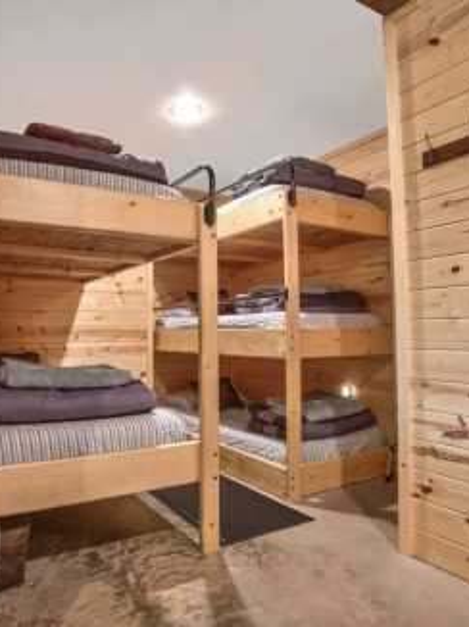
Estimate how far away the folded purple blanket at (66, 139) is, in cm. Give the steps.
Opposite edges: (26, 127), (122, 148)
Real size ~ 39.0 cm
Size in the image = sqrt((122 - 26)**2 + (148 - 127)**2) = 98 px
Focal length ~ 440 px
Distance from the camera = focal length * real size / size in the image = 440 * 39.0 / 98 = 175.1 cm
